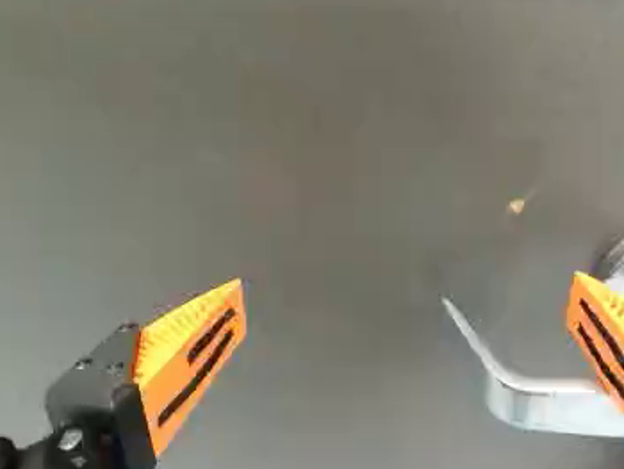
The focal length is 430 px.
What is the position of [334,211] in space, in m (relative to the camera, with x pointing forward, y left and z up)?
(0.199, -0.011, 0.011)

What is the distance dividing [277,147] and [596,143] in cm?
13.6

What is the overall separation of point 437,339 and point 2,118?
227 mm

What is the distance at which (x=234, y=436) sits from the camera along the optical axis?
304 millimetres

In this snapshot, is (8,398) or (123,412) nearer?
(123,412)

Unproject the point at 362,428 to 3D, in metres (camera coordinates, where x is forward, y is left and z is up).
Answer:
(0.282, -0.034, -0.123)

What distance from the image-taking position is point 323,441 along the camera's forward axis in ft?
0.97

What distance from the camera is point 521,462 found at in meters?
0.28

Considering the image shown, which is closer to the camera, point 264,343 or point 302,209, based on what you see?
point 302,209

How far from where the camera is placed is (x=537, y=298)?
20.4cm

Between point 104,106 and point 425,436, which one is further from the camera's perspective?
point 425,436

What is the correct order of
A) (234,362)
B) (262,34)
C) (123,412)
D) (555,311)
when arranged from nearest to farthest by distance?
1. (123,412)
2. (262,34)
3. (555,311)
4. (234,362)

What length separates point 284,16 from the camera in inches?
6.21

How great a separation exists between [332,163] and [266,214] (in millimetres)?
42

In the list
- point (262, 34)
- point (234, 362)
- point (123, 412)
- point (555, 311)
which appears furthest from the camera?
point (234, 362)

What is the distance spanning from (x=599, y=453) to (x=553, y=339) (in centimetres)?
11.3

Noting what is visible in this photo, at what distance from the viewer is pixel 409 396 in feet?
0.85

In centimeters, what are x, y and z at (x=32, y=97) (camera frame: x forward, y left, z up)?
(19.7, 11.4, 5.8)

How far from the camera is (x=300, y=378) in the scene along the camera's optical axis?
0.27m

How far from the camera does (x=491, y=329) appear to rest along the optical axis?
220 mm

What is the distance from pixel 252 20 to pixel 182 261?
4.83 inches

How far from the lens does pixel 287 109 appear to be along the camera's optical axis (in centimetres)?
17.7

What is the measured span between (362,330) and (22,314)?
0.614 feet
